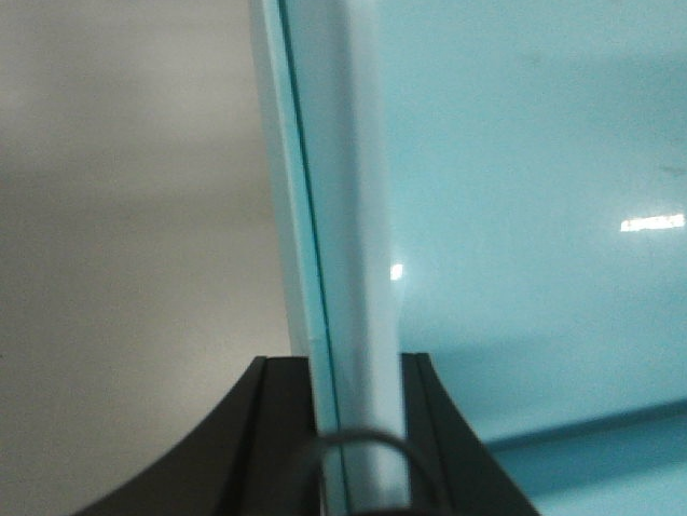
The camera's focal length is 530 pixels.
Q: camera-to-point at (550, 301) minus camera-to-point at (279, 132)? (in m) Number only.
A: 0.07
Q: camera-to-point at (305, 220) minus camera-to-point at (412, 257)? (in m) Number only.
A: -0.07
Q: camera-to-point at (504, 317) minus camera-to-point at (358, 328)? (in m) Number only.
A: 0.09
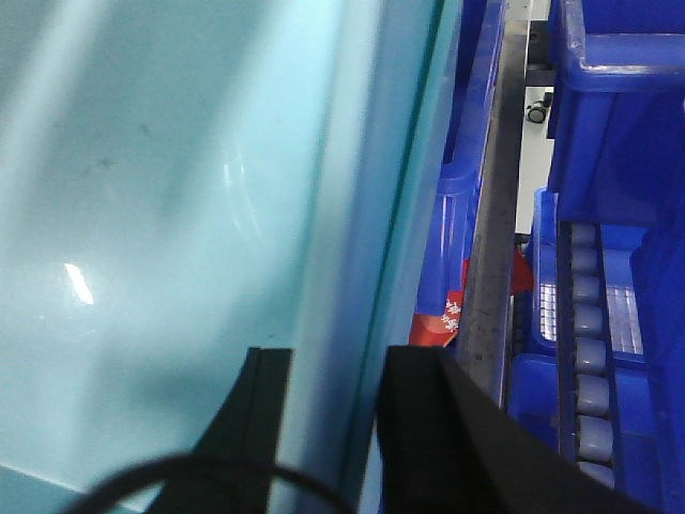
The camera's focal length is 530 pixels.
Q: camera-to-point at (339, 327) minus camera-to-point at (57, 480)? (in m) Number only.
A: -0.10
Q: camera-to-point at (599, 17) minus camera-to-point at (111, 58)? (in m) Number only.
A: 0.42
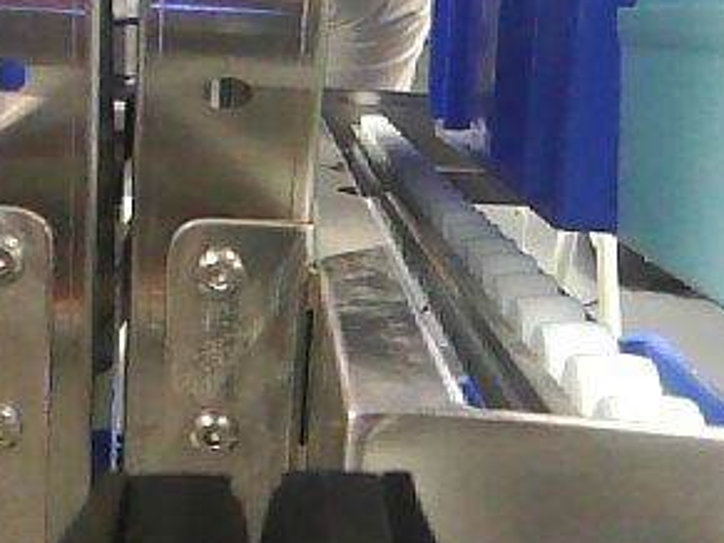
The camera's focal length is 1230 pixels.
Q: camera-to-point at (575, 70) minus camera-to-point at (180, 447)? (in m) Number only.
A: 0.19
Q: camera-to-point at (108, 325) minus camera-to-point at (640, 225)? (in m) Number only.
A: -0.15
